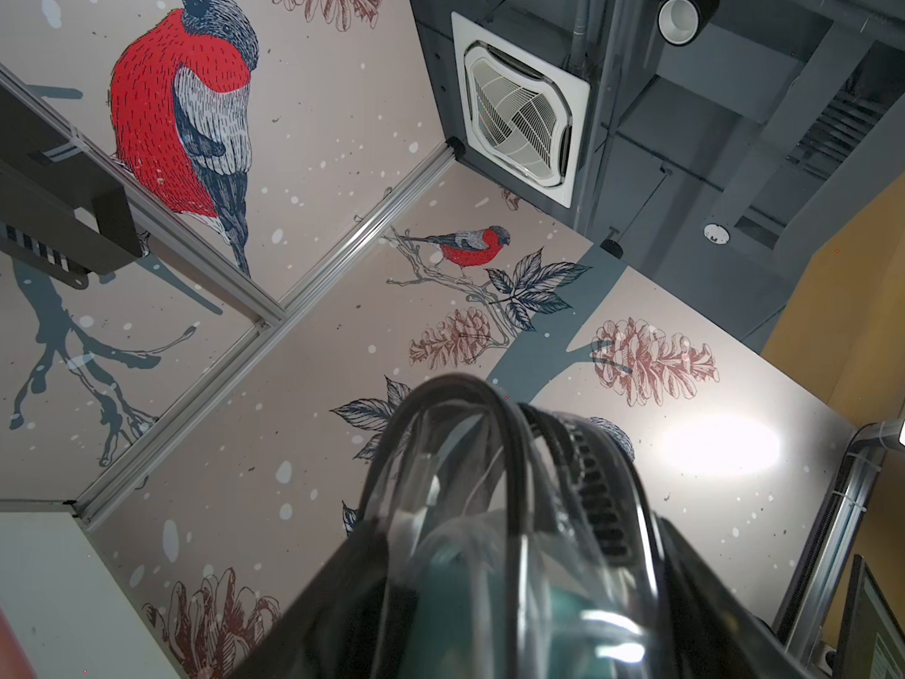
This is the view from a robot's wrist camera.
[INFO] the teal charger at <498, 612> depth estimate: 0.073 meters
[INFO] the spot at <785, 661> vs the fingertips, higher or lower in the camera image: lower
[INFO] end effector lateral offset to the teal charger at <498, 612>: left by 0.002 meters
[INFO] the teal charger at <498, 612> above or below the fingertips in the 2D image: below
